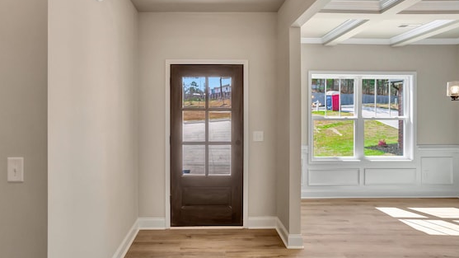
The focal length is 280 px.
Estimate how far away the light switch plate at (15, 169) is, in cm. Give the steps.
Edges: (15, 156), (15, 182)
Physical span ≈ 12.9 cm
Apparent span = 182 - 156 = 26 px
Distance = focal length × physical span / apparent span = 280 × 12.9 / 26 = 138.9 cm
